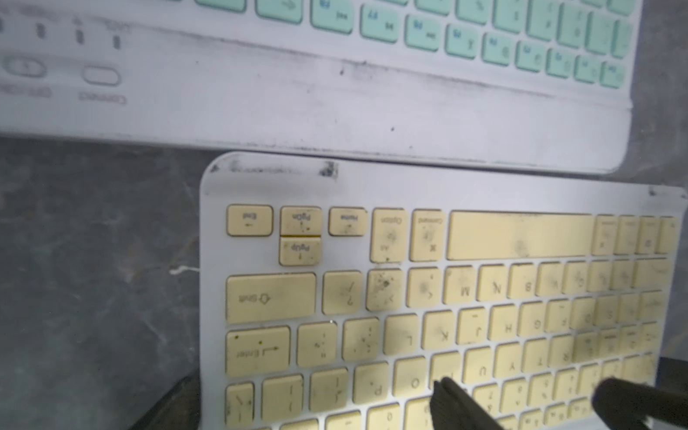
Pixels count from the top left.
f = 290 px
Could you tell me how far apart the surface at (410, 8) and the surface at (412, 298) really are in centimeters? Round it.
10
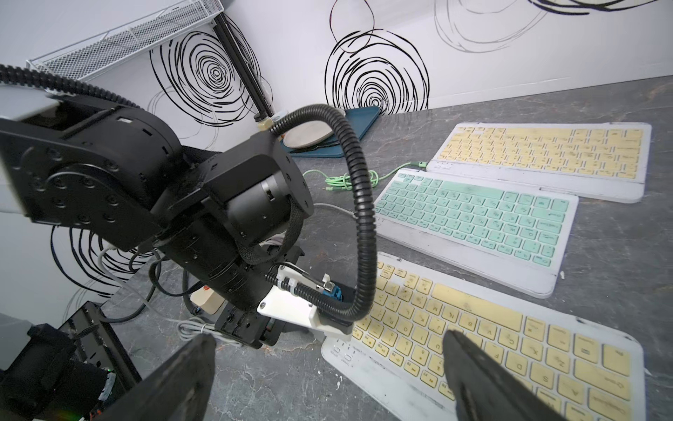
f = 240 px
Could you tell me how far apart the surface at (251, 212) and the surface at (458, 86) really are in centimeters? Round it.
59
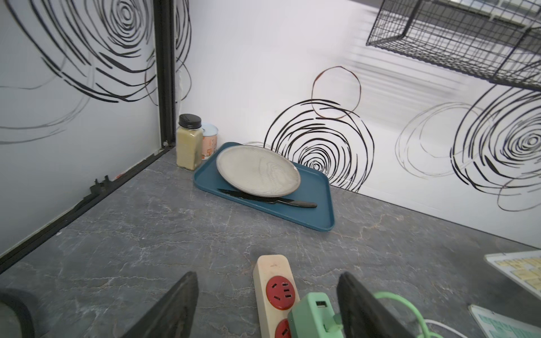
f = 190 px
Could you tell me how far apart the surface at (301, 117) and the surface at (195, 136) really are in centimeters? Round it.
28
